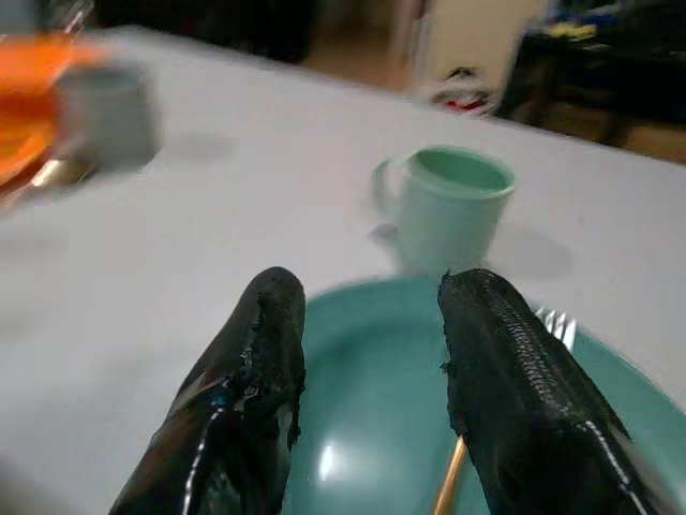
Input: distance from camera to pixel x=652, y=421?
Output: 20 cm
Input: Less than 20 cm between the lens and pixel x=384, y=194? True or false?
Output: False
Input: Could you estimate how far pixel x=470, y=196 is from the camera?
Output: 26 cm
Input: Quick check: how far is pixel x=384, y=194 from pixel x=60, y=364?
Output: 28 cm
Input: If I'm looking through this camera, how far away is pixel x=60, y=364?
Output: 23 cm
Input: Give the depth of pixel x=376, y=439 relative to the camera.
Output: 21 cm
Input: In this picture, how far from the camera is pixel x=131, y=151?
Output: 42 cm
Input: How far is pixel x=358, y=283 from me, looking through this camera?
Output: 25 cm
